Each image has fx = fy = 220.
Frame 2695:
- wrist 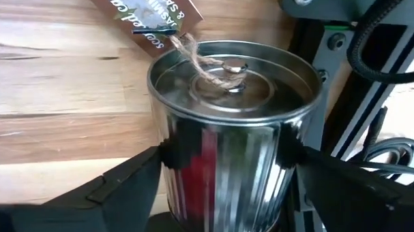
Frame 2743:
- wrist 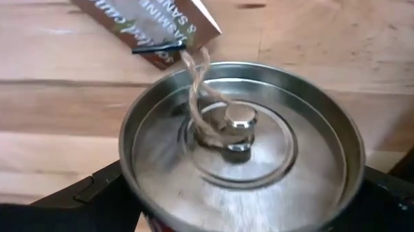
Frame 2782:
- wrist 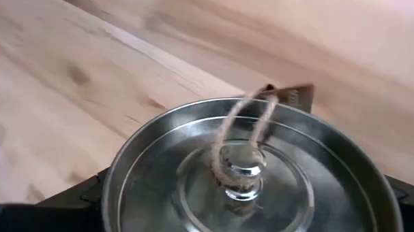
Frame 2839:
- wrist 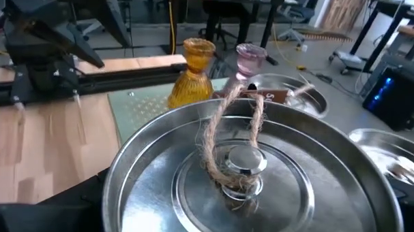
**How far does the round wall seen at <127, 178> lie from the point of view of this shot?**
3.0 inches.

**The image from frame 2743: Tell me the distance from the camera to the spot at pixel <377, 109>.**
3.7 inches.

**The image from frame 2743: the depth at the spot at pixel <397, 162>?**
4.5 inches.

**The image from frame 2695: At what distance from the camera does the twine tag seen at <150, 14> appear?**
4.2 inches.

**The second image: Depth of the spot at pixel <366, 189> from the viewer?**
2.7 inches.

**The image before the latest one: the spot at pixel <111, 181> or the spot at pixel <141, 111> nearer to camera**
The spot at pixel <111, 181>.

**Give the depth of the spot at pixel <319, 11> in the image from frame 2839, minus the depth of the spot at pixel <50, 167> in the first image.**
158.2 inches.

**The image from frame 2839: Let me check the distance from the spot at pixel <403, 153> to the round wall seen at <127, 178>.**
7.7 inches.

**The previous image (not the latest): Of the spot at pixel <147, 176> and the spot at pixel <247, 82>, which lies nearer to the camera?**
The spot at pixel <147, 176>.

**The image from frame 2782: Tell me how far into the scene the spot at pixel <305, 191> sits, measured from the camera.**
3.0 inches.

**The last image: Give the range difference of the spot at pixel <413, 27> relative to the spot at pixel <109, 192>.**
80.1 inches.

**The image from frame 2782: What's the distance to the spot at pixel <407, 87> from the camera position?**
5.1 inches.

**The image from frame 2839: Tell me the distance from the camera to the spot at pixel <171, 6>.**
86.2 inches.

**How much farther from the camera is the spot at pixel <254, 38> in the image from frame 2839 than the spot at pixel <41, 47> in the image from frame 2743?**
137.4 inches.

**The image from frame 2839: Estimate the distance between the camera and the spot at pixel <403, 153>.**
6.3 inches.

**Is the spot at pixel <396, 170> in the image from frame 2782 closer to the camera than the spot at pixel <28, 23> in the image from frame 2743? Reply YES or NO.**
NO.

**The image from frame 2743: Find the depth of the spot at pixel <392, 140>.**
4.1 inches.

